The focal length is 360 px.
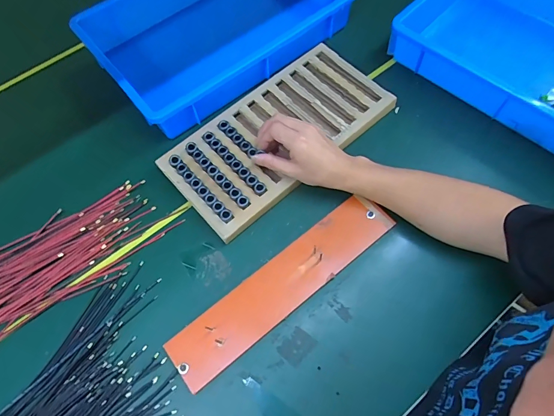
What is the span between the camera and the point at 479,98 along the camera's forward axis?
1.776 ft

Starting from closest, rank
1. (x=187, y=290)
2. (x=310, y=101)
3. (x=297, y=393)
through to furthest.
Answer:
1. (x=297, y=393)
2. (x=187, y=290)
3. (x=310, y=101)

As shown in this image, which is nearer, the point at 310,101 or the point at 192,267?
the point at 192,267

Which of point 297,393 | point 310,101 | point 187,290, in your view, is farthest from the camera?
point 310,101

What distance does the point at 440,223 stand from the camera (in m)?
0.466

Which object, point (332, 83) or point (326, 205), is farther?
point (332, 83)

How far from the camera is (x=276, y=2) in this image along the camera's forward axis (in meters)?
0.692

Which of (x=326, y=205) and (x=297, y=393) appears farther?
(x=326, y=205)

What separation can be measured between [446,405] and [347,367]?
11.6 cm

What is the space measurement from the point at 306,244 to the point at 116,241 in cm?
27.3

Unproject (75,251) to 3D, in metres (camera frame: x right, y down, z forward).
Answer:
(-0.286, 0.062, 0.506)

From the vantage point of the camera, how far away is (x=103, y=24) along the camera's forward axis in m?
0.612

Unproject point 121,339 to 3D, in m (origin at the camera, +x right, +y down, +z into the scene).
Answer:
(-0.199, 0.169, 0.458)

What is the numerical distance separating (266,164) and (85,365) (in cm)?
34.6

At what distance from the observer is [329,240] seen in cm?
48.7

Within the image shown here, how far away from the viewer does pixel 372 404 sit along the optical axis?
419 millimetres

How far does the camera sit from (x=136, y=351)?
1.484 feet

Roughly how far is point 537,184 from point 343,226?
0.306 metres

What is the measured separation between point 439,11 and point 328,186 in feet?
1.416

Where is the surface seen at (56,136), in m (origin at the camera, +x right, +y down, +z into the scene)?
(-0.358, -0.117, 0.581)

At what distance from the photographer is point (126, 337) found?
1.508 ft

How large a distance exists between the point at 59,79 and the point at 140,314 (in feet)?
1.340

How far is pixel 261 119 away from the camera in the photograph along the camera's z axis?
22.16 inches
